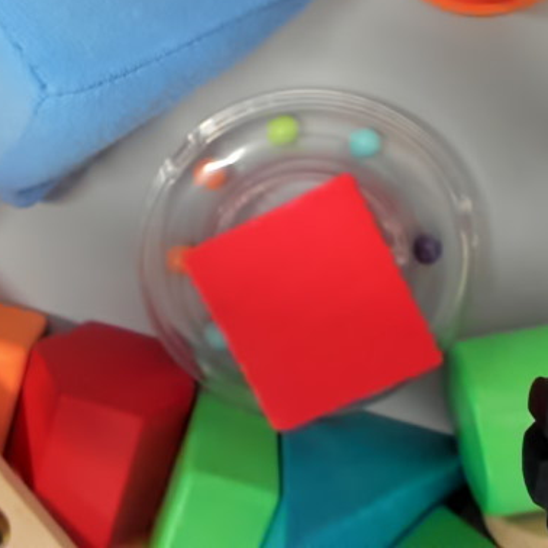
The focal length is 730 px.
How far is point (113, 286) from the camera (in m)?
0.194
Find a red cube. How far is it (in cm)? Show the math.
Position in the image: (305, 290)
Opposite edges: (266, 214), (357, 398)
Size in pixels = sqrt((357 - 266)^2 + (398 - 214)^2) = 205 px
True size: about 4.6 cm
Depth = focal length * true size / size in pixels = 730 * 4.6 / 205 = 16.4 cm
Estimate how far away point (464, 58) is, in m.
0.178
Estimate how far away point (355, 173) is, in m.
0.182
